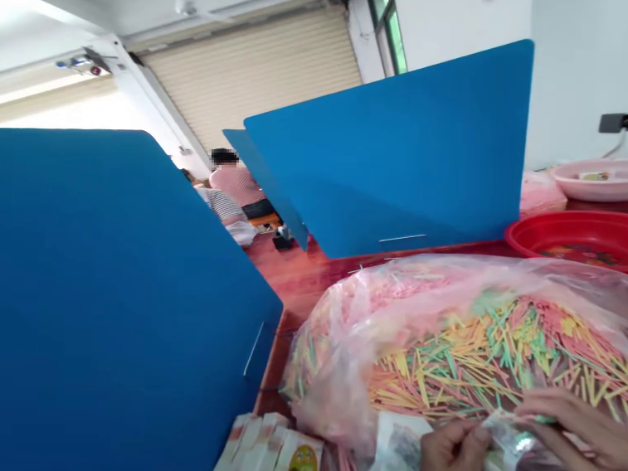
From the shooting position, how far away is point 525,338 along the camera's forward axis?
422 millimetres

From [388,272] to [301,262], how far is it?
470 millimetres

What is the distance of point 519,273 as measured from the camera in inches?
17.67

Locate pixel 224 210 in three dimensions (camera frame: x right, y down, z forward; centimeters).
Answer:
(-46.7, -17.7, 144.7)

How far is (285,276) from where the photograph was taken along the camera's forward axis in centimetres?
93.2

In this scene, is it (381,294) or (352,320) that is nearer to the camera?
(352,320)

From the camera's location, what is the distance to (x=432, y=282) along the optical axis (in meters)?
0.538

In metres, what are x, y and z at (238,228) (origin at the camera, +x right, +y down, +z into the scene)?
(-0.357, -0.048, 1.304)

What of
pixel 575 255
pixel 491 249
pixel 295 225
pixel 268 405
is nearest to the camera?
pixel 268 405

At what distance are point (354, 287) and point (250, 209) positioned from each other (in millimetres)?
2160

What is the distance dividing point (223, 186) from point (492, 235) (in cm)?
213.8

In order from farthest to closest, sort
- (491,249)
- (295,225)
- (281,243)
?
(281,243)
(295,225)
(491,249)

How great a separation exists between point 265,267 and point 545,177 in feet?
3.778

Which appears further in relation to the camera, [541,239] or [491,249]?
[491,249]

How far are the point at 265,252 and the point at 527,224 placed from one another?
1.002 meters

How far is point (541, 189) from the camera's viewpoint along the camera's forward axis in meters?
0.748

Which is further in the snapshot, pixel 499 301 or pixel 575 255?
pixel 575 255

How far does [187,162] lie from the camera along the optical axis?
212.33 inches

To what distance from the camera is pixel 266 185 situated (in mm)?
821

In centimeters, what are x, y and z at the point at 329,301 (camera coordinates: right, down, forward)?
(3.6, 19.8, 59.0)

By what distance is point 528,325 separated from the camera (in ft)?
1.424

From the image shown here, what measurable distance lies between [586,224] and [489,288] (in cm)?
41.2

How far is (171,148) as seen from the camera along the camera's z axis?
4.937 metres
